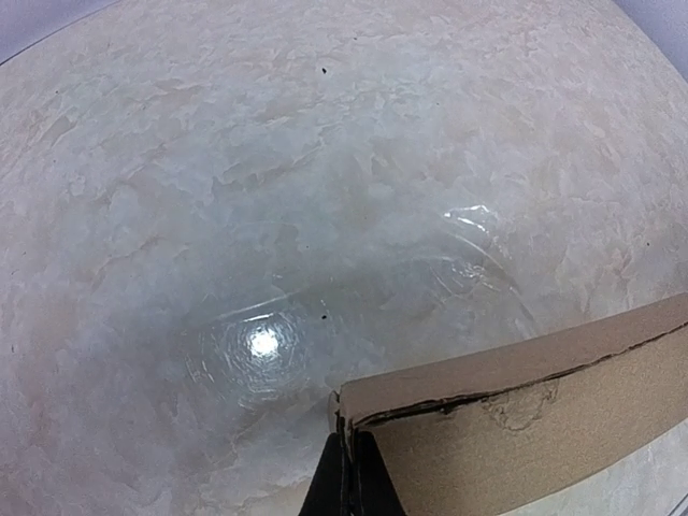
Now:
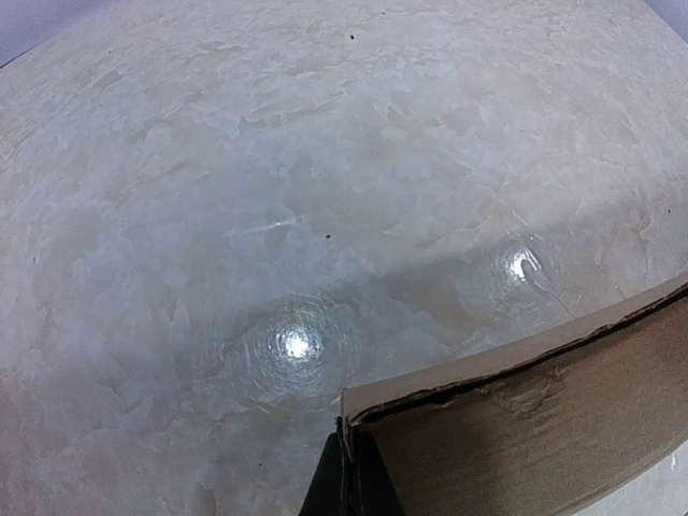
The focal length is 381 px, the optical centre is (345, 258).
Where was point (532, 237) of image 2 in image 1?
[523, 294]
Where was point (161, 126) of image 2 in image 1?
[126, 189]
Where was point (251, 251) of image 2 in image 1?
[246, 338]
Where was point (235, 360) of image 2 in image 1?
[249, 450]
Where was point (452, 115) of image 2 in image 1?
[437, 164]
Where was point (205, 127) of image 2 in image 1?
[175, 191]
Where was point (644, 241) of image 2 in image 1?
[625, 281]
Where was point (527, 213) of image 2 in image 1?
[517, 269]
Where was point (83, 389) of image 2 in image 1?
[96, 485]
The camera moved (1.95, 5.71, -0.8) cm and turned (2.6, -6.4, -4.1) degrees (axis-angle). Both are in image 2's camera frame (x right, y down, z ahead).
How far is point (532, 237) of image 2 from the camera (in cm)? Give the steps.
Same point in image 1: (523, 294)
Lens distortion: too large to triangulate
Depth ≈ 22.3 cm
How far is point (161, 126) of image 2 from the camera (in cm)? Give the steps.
Same point in image 1: (126, 189)
Lens distortion: too large to triangulate
Depth ≈ 26.6 cm
